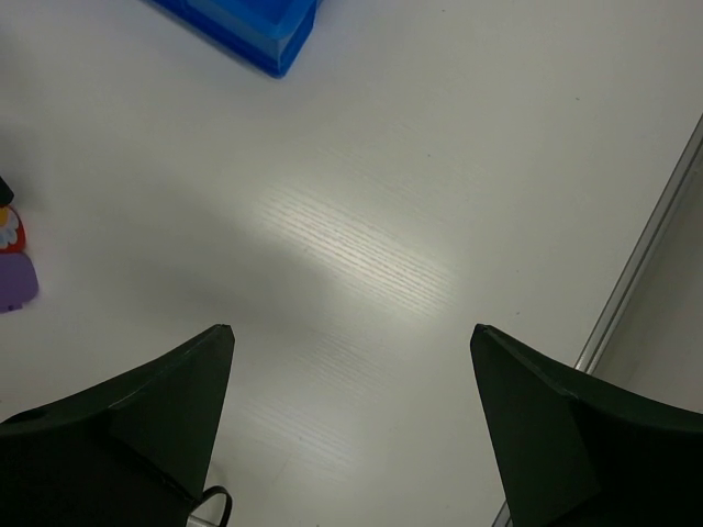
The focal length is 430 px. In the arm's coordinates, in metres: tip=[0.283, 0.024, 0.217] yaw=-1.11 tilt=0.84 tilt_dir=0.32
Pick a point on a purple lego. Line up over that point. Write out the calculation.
Purple lego: pixel (18, 277)
Going straight down, the gripper lands at: (313, 285)
Gap right in the picture ≈ -0.224 m
Gap up in the picture ≈ 0.012 m
Picture right, in the arm's axes = (cos(yaw), sin(yaw)) = (cos(-1.11), sin(-1.11)) = (0.445, -0.896)
Picture up, in the arm's axes = (-sin(yaw), cos(yaw)) = (0.896, 0.445)
Move = gap right · picture right + gap up · picture up = -0.224 · (0.445, -0.896) + 0.012 · (0.896, 0.445) = (-0.089, 0.206) m
New position = tip + move = (0.283, 0.024) + (-0.089, 0.206) = (0.194, 0.230) m
Distance to move = √((-0.089)² + 0.206²) = 0.224 m
Already lined up (within 0.02 m)? 0.224 ≥ 0.02, so no
